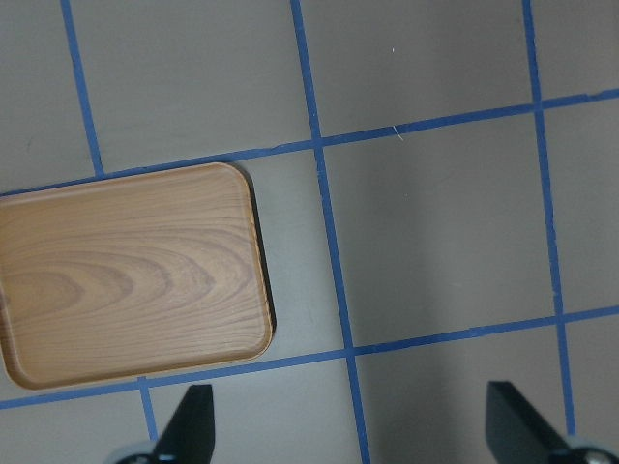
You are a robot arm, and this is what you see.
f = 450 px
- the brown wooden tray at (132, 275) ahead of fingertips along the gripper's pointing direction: 343 mm
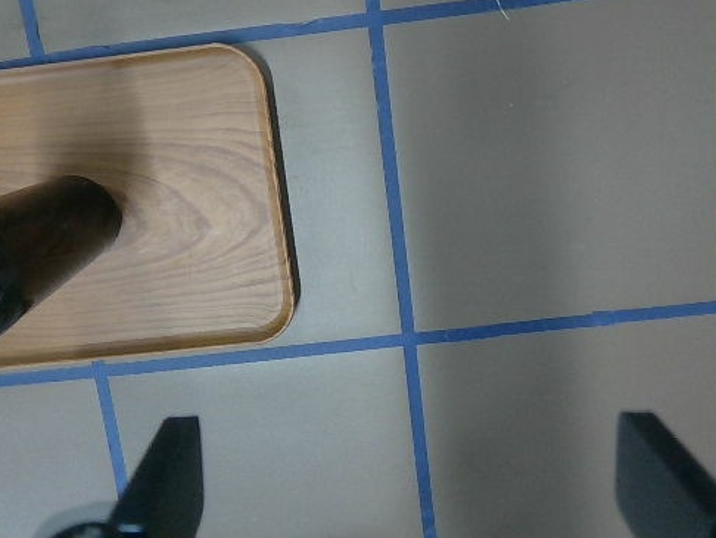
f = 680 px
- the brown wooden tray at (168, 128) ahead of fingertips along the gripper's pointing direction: 343 mm
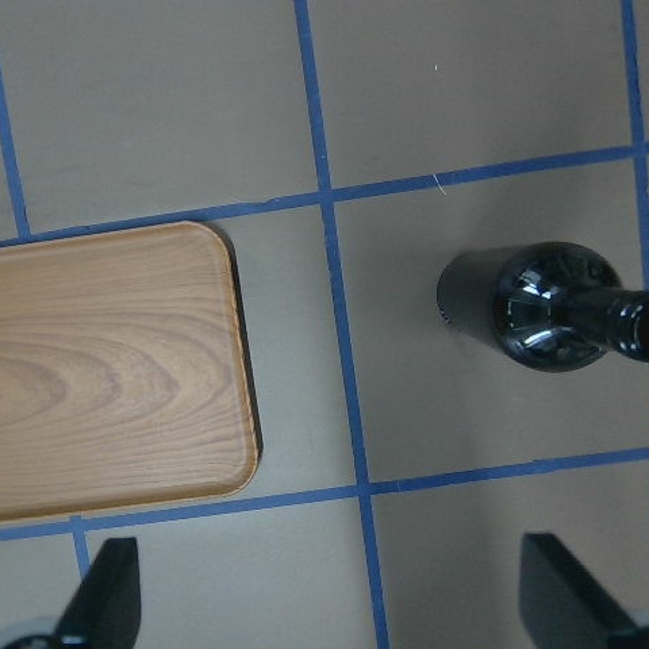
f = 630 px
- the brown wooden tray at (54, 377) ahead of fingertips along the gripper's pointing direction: 351 mm
